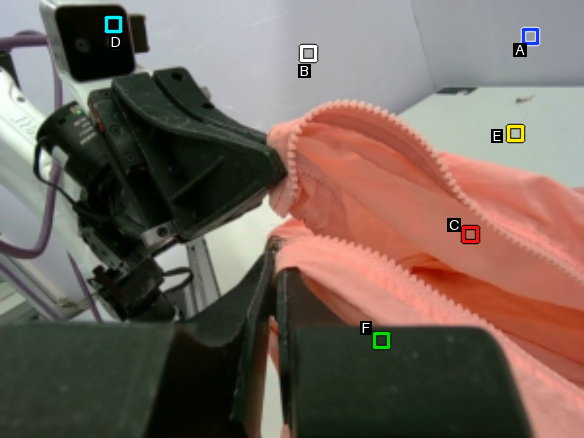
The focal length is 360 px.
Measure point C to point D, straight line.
248 millimeters
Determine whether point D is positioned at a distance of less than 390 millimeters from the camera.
yes
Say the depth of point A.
640 millimeters
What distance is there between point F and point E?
664 millimeters
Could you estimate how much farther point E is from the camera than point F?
540 millimeters
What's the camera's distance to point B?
787 millimeters
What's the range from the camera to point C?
214 millimeters
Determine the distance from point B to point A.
423 millimeters
